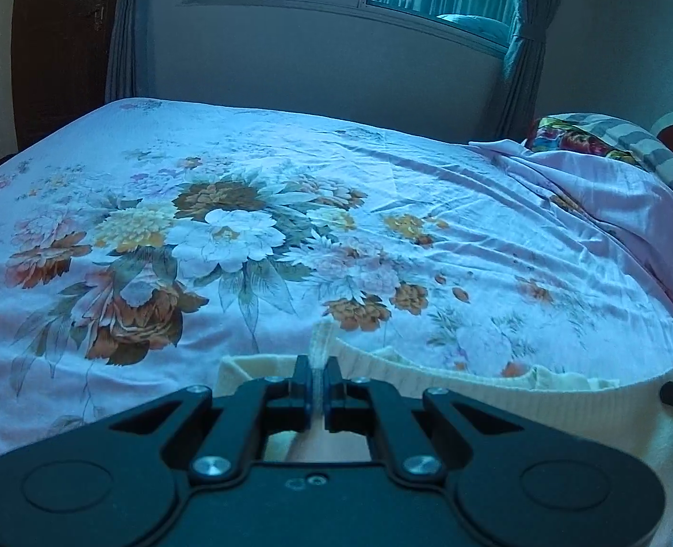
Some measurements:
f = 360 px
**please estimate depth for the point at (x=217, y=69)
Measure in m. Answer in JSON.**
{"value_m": 1.443}

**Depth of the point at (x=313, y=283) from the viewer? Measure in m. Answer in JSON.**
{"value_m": 0.356}

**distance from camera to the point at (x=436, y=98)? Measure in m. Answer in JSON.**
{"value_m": 1.566}

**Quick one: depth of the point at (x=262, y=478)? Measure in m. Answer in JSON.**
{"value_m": 0.056}

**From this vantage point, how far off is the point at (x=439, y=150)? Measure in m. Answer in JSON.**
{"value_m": 0.901}

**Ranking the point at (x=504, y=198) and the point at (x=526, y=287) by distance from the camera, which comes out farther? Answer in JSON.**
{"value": "point at (x=504, y=198)"}

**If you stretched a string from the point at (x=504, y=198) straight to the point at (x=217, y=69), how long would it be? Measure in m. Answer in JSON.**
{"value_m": 1.455}

